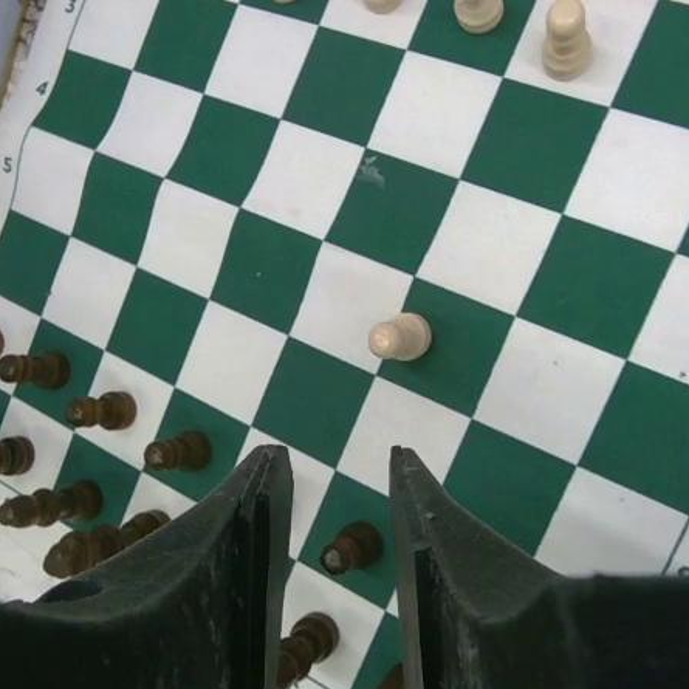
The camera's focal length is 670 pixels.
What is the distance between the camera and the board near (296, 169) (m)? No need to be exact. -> 0.25 meters
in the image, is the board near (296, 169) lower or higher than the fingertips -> higher
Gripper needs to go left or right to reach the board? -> left
